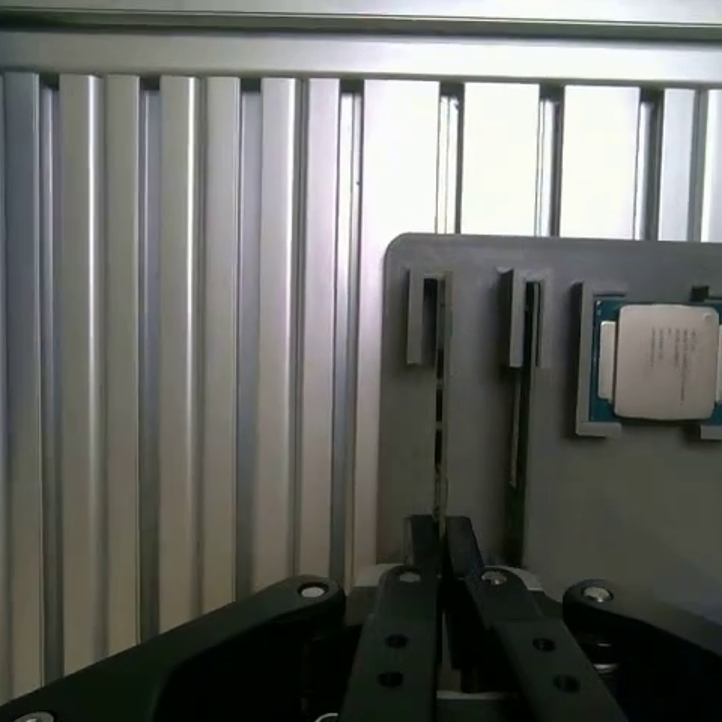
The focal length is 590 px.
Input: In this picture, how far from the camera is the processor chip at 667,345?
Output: 215 mm
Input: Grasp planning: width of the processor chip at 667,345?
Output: 38 mm
